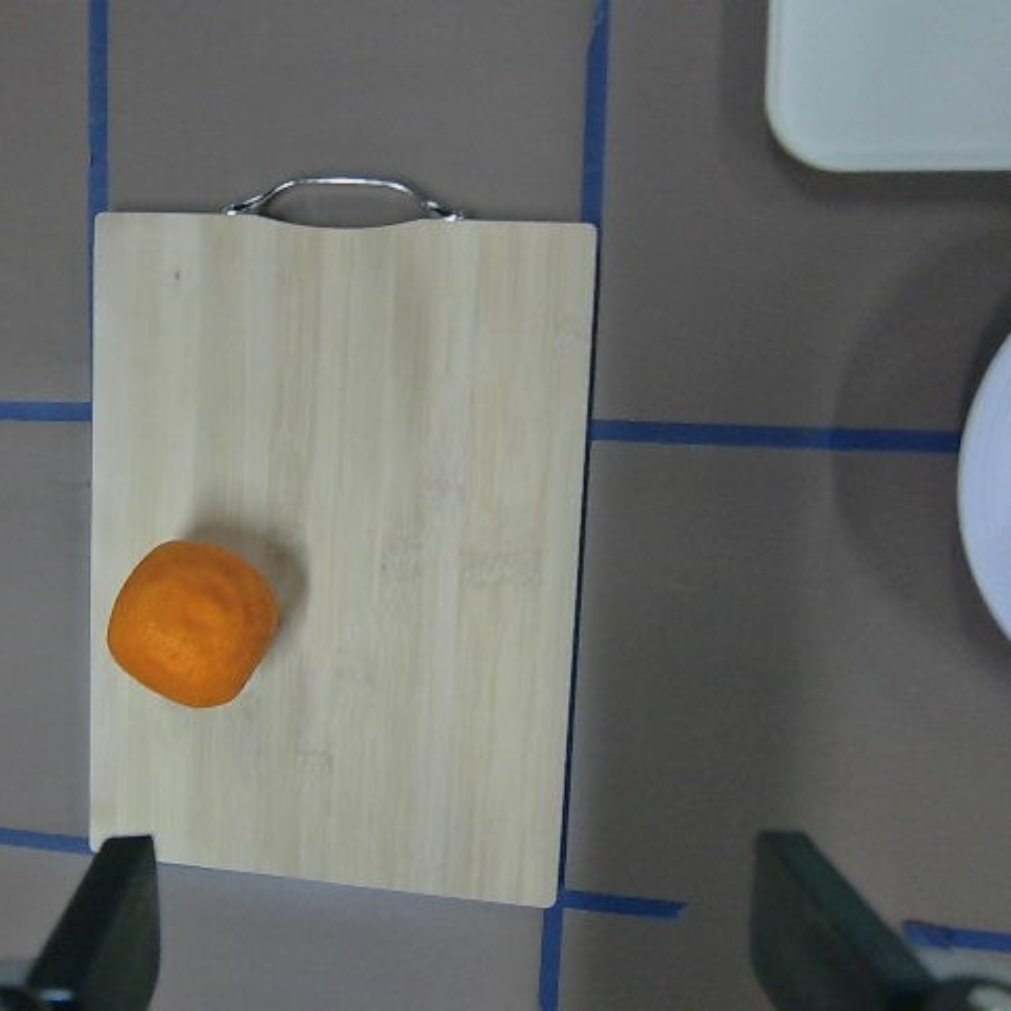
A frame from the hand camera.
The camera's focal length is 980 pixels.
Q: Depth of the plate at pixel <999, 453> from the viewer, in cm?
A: 41.1 cm
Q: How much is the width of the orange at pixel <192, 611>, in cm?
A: 6.9 cm
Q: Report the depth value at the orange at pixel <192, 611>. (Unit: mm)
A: 423 mm
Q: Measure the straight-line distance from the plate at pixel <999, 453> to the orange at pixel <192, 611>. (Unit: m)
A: 0.349 m
